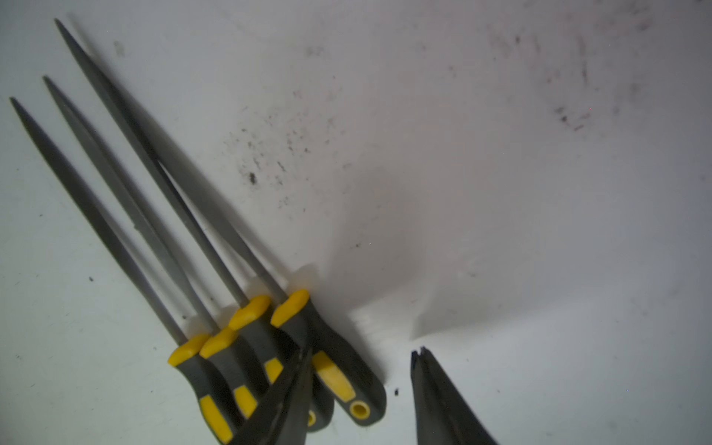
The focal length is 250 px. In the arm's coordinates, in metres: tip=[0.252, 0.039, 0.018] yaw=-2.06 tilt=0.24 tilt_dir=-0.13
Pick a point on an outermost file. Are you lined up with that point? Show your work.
Outermost file: pixel (335, 373)
Spot straight below the gripper: (358, 359)
Offset right in the picture ~ -0.008 m
Offset up in the picture ~ -0.003 m
Picture right, in the arm's axes = (cos(yaw), sin(yaw)) = (cos(-2.06), sin(-2.06)) = (-0.470, -0.883)
Picture up, in the arm's axes = (-sin(yaw), cos(yaw)) = (0.883, -0.470)
Move = offset right * picture right + offset up * picture up = -0.008 * (-0.470, -0.883) + (-0.003) * (0.883, -0.470) = (0.001, 0.008) m
Target = tip + move = (0.252, 0.039) + (0.001, 0.008) = (0.253, 0.047) m
Length of the move = sqrt(0.001**2 + 0.008**2) = 0.008 m
Lined up (within 0.02 m)? 0.008 < 0.02, so yes
